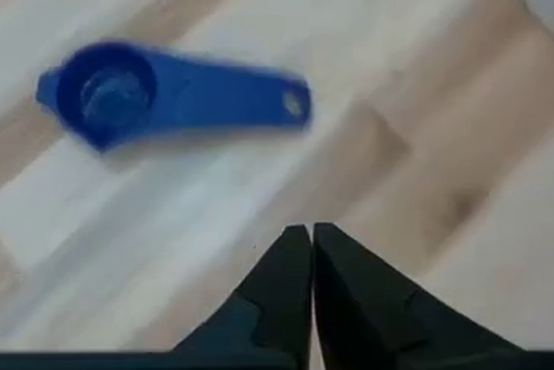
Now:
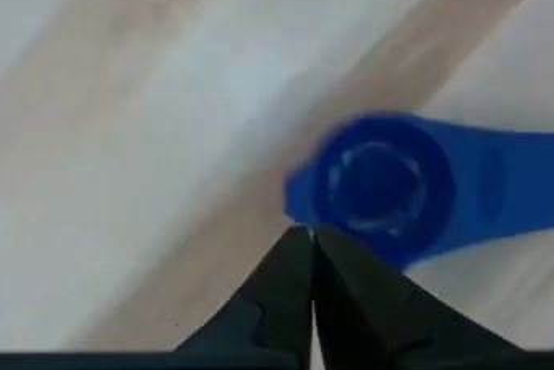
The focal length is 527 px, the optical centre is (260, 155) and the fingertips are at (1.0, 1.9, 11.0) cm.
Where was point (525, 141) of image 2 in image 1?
[213, 71]
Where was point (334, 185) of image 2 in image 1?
[83, 92]
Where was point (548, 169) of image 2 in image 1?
[226, 86]
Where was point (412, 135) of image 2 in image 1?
[133, 58]
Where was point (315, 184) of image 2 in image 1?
[59, 83]
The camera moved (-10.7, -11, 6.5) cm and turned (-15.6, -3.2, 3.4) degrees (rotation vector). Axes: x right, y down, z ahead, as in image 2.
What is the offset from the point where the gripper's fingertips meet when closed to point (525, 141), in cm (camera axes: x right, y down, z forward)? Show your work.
Same point in image 1: (213, 71)
Lens distortion: small
Without the rotation = (213, 71) rotated by (15.6, 3.2, -3.4) degrees = (230, -84)
Parallax in x = 230 - 525 = -295 px
Pixels from centre = 230 - 260 = -30 px
Depth = (focal length · move right - pixels from centre · move ahead) / parallax = (527 · (-10.7) - (-30) · 6.5) / (-295) = (-5638.9 - (-195)) / (-295) = -5443.9 / (-295) = 18.5 cm
Right of the camera = (x - centre x) · depth / focal length = (525 - 260) · 18.5 / 527 = 9.3 cm
Down from the camera = (y - centre y) · depth / focal length = (141 - 155) · 18.5 / 527 = -0.5 cm
From the fingertips = (right, down, depth) - fingertips = (9.3, -0.5, 18.5) - (1.0, 1.9, 11.0) = (8.3, -2.4, 7.5) cm
Would closing now pinch that exact spot? no
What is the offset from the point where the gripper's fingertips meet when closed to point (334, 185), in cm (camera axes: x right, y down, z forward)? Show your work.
Same point in image 1: (83, 92)
Lens distortion: small
Without the rotation = (83, 92) rotated by (15.6, 3.2, -3.4) degrees = (96, -49)
Parallax in x = 96 - 334 = -238 px
Pixels from centre = 96 - 260 = -164 px
Depth = (focal length · move right - pixels from centre · move ahead) / parallax = (527 · (-10.7) - (-164) · 6.5) / (-238) = (-5638.9 - (-1066)) / (-238) = -4572.9 / (-238) = 19.2 cm
Right of the camera = (x - centre x) · depth / focal length = (334 - 260) · 19.2 / 527 = 2.7 cm
Down from the camera = (y - centre y) · depth / focal length = (185 - 155) · 19.2 / 527 = 1.1 cm
From the fingertips = (right, down, depth) - fingertips = (2.7, 1.1, 19.2) - (1.0, 1.9, 11.0) = (1.7, -0.8, 8.2) cm
Would closing now pinch that exact spot? no
